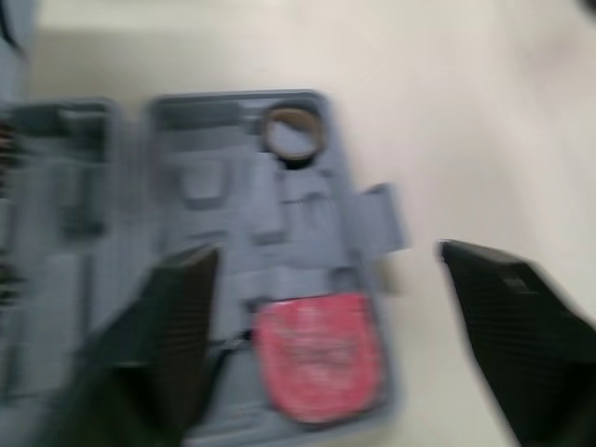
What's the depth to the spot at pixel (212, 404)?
Approx. 17.2 cm.
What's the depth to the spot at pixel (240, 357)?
Approx. 18.4 cm.
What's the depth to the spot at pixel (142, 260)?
Approx. 18.9 cm.
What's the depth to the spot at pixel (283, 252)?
Approx. 20.4 cm.
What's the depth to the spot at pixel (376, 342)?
Approx. 18.5 cm.
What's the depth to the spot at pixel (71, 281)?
Approx. 17.9 cm.
